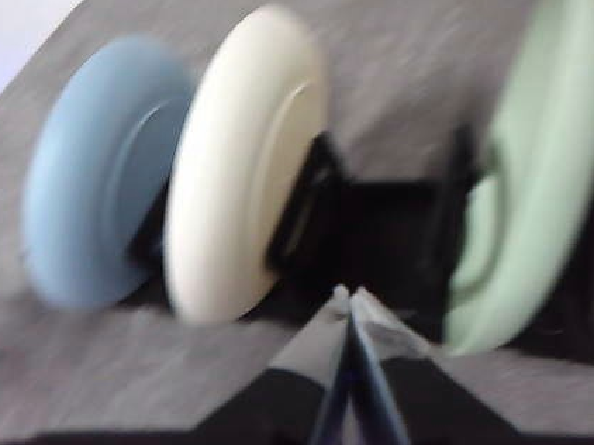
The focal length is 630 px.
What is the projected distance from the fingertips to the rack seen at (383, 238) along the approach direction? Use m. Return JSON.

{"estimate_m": 0.287}

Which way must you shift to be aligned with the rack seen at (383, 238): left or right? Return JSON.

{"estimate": "right"}

